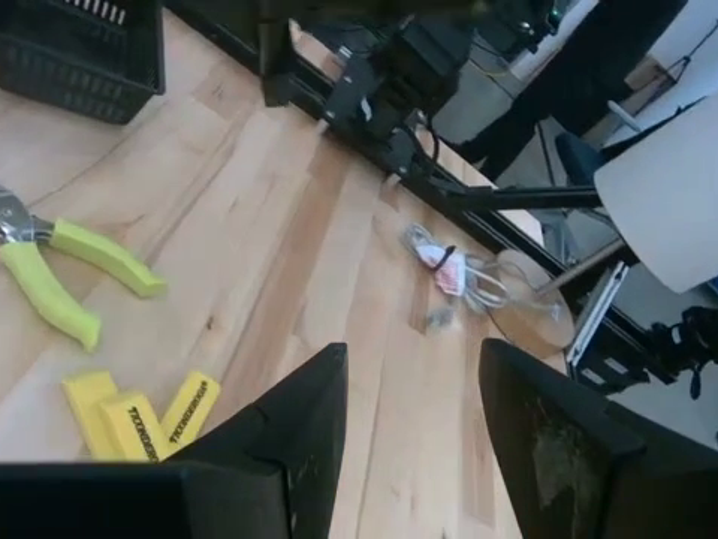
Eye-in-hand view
(1) Should you shift left or right to be lined up with the dark basket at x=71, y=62?
Solution: left
(2) How far must the end effector move forward until its tips are level with the dark basket, in meters? Digits only.
Solution: 0.255
(3) My hand camera: how far up or down to the dark basket from my aim, in meters? Digits only. Count down as positive.
Solution: -0.079
